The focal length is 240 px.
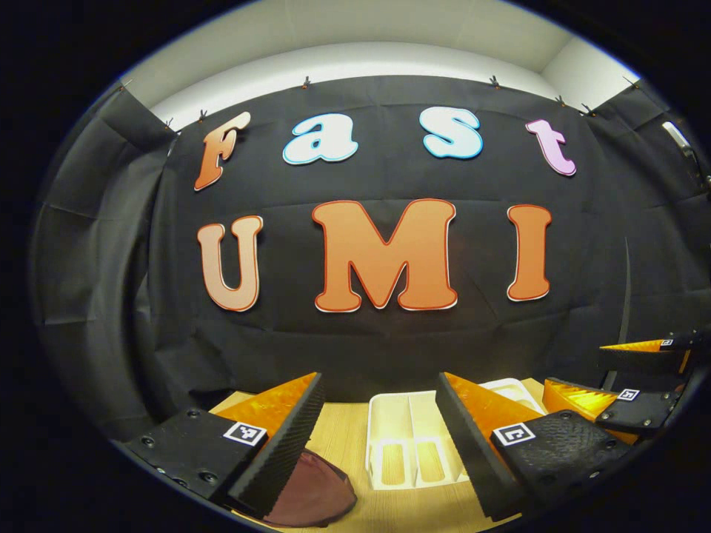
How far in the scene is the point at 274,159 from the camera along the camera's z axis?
0.644 meters

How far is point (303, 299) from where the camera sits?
638 millimetres

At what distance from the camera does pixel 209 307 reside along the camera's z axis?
2.293 feet

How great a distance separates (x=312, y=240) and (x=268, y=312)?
26.9 centimetres

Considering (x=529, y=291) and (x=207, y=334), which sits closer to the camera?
(x=529, y=291)

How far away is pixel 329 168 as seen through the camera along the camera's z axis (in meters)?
0.624

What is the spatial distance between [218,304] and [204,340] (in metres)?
0.197

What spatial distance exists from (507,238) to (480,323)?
0.933ft

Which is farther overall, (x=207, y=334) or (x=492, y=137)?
(x=207, y=334)

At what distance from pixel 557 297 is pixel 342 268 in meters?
0.680

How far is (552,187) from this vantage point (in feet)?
1.729

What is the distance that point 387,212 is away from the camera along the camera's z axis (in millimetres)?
600

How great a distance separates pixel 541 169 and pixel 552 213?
0.175 metres

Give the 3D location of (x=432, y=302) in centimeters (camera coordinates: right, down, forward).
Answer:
(20.1, 10.7, 59.4)

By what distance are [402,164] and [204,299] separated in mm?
801

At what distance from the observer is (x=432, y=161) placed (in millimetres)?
588

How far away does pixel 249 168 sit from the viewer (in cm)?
65.5

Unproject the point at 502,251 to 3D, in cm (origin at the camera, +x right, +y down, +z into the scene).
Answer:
(39.7, -5.0, 55.4)

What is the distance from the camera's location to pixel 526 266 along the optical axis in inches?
21.41

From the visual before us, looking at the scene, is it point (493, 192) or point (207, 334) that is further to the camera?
point (207, 334)

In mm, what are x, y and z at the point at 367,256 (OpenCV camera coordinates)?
(31, -29, 606)
